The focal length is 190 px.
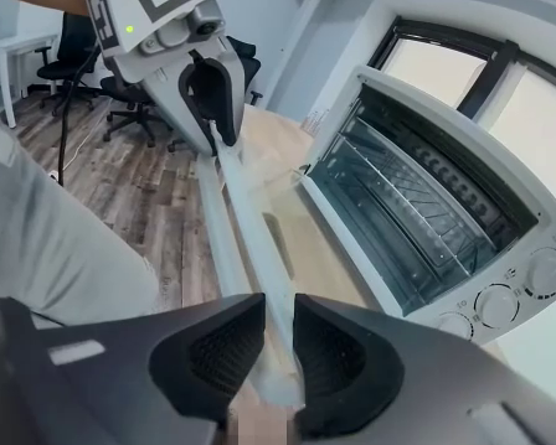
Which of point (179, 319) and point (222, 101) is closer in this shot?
point (179, 319)

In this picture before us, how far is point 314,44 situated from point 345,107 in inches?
72.47

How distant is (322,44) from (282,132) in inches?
57.73

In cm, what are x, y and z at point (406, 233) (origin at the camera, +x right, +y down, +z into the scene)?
(31.1, 3.3, 40.2)

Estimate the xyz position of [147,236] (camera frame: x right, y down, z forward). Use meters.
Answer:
(-0.704, 0.086, 0.894)

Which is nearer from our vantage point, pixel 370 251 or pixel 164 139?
pixel 370 251

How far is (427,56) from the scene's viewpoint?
0.742 meters

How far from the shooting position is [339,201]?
399 millimetres

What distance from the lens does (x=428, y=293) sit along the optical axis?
0.765 ft

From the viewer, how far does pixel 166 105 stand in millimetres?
129

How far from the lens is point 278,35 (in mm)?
1386

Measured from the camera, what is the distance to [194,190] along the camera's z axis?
1.232 metres

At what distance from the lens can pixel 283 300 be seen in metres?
0.127

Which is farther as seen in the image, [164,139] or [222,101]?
[164,139]

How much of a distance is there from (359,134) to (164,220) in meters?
1.075

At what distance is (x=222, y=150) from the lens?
7.47 inches

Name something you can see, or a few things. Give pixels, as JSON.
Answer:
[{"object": "wire rack", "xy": [415, 192]}]

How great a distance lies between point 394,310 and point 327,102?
160.4 centimetres
